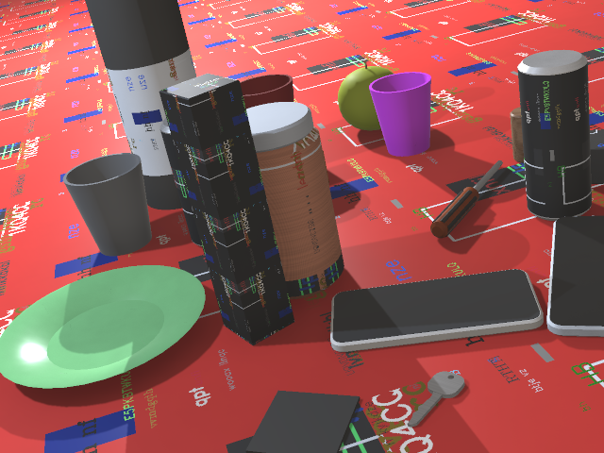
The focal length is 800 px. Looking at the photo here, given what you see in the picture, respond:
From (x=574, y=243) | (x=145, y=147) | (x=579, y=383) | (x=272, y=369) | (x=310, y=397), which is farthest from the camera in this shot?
(x=145, y=147)

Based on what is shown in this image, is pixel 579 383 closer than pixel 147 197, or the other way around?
pixel 579 383

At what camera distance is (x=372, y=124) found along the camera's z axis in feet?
3.01

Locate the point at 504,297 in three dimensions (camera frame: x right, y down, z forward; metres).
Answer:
(0.145, 0.051, 0.571)

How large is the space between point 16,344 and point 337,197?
0.33 m

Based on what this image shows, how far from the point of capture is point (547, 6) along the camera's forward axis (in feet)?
4.30

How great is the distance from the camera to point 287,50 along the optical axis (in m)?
1.37

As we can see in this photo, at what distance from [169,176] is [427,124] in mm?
278

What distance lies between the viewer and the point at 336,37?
54.80 inches

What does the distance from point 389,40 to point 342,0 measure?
403 millimetres

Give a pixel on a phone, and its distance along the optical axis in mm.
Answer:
(434, 310), 572 mm

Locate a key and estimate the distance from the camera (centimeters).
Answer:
[438,390], 50.2 centimeters

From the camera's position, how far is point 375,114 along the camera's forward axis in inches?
35.76

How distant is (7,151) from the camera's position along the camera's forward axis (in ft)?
3.78

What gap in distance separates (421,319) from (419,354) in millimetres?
31

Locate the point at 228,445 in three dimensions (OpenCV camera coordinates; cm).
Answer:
(-4.6, 13.7, 49.8)

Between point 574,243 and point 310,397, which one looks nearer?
point 310,397

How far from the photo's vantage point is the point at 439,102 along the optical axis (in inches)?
39.01

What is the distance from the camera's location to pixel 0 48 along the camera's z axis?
6.324ft
